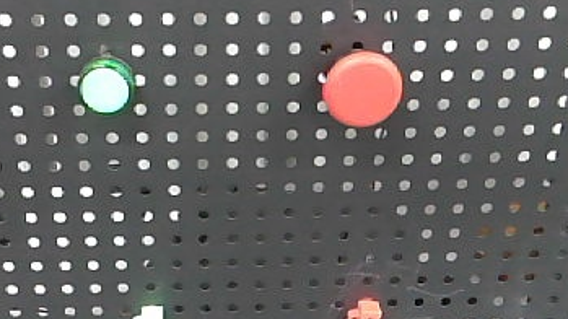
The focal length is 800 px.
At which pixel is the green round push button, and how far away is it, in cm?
(106, 85), 39.3 cm
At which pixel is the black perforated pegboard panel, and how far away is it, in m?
(70, 155), 0.423 m
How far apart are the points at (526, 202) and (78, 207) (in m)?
0.250
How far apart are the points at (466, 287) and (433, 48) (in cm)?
15.0
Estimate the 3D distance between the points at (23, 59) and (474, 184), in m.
0.249
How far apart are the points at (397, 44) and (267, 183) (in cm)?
10.0
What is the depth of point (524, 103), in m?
0.422
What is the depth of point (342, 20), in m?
0.396
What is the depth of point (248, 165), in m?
0.431
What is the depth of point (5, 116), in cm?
41.2
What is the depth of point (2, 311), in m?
0.468
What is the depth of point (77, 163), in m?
0.426
